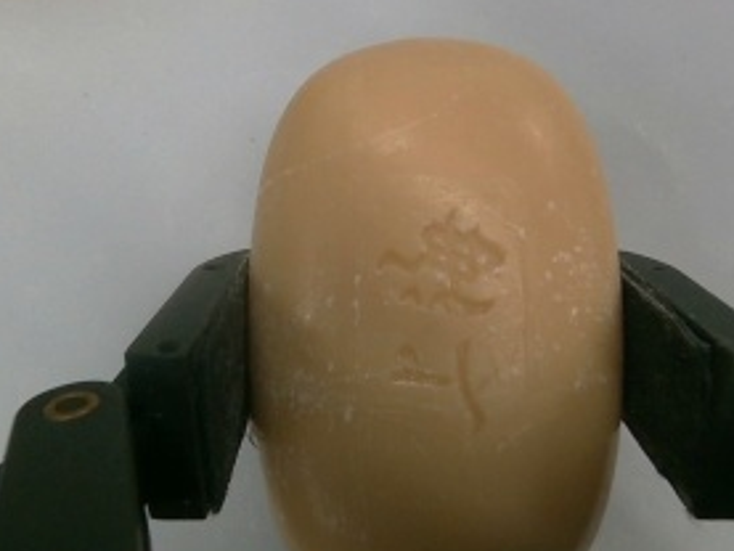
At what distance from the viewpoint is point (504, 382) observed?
0.225 ft

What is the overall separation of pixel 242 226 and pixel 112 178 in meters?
0.034

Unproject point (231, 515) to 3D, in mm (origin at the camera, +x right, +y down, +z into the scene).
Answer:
(-30, 53, 130)

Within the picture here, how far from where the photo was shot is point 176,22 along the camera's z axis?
14.2 cm

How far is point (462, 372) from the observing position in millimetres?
68

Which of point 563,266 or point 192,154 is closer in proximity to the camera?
point 563,266

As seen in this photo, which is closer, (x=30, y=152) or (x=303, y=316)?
(x=303, y=316)

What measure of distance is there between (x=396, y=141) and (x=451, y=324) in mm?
23

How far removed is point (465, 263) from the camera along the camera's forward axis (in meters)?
0.068

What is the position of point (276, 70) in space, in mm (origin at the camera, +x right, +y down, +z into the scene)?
(-22, -50, 139)

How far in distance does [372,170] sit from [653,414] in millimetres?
50

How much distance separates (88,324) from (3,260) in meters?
0.026

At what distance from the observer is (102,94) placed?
14.1 cm

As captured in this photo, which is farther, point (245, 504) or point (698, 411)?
point (245, 504)

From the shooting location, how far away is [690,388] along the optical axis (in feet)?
0.224

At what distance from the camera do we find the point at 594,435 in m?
0.074

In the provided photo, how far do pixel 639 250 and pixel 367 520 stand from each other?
0.093 m

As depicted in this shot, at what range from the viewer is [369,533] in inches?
2.83

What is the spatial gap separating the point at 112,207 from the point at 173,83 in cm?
3.4

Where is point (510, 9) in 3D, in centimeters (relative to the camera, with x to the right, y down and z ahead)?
(3.5, -6.5, 13.7)

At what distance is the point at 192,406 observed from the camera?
0.214ft
